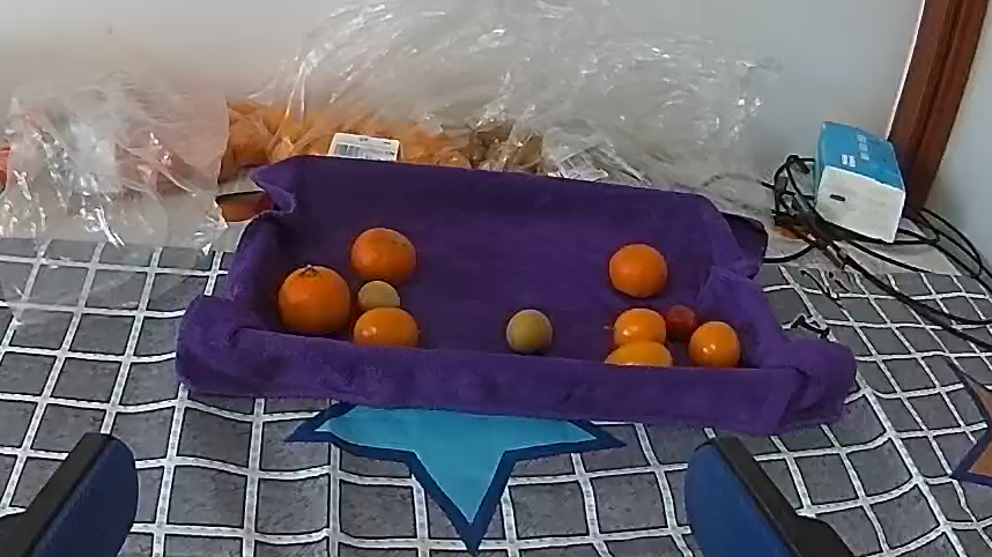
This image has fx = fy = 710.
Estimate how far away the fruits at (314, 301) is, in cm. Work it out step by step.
Actual size ≈ 4.5 cm
Endpoints: (275, 301), (352, 301)
Size in pixels = 352 - 275 = 77 px
Distance = focal length · actual size / size in pixels = 710 · 4.5 / 77 = 41.5 cm
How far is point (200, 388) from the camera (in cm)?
37.0
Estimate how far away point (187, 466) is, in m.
0.328
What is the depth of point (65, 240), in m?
0.457
